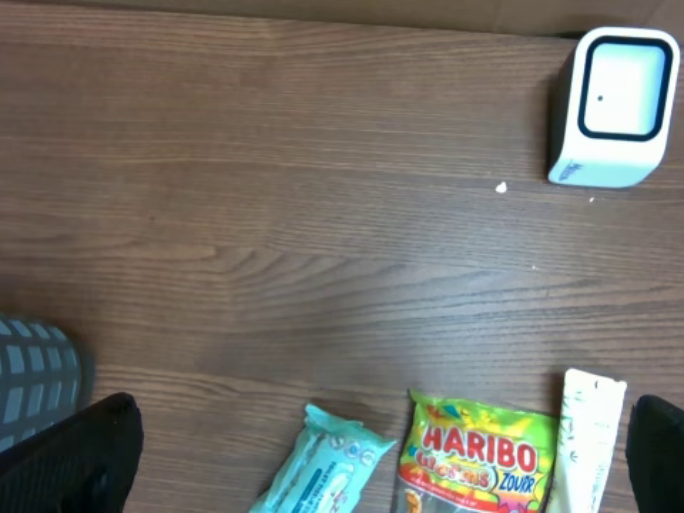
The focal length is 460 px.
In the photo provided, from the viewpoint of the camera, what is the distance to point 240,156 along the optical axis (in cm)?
48.4

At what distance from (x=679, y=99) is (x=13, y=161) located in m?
0.694

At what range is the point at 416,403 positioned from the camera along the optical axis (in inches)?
16.30

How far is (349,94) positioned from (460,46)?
0.129 metres

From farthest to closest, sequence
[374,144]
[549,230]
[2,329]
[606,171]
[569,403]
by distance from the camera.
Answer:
[374,144] → [549,230] → [606,171] → [569,403] → [2,329]

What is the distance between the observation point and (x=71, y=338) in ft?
1.537

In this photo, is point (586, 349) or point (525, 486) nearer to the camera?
point (525, 486)

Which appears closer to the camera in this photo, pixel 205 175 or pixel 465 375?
pixel 465 375

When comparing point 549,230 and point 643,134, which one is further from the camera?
point 549,230

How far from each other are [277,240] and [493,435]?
271 millimetres

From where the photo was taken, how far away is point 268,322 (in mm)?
453

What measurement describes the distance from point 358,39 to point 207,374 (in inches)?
14.78

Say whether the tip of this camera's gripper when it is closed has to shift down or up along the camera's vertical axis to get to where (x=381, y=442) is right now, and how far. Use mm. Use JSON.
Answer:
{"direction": "down", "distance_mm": 127}

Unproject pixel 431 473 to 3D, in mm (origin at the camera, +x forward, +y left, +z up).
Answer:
(382, -75, -183)

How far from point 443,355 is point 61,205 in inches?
16.25

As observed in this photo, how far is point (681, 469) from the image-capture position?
0.224ft

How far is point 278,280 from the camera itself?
459 mm

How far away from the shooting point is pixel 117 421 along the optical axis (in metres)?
0.089

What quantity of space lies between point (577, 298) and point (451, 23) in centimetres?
31.1

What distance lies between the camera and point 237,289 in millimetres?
461

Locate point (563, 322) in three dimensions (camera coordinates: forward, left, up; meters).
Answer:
(0.425, -0.212, -0.063)

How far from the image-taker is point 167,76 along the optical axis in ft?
1.663

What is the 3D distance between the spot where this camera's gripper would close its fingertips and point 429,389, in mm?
353

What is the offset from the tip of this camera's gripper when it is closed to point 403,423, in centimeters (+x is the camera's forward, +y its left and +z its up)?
(33.0, -5.1, -12.1)

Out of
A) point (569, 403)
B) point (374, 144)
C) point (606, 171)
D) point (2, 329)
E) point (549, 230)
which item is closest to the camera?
point (2, 329)

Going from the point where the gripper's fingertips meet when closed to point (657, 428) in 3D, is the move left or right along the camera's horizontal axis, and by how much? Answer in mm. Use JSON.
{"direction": "right", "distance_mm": 48}

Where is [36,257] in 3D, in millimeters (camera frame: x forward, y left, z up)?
(486, 305, -1)
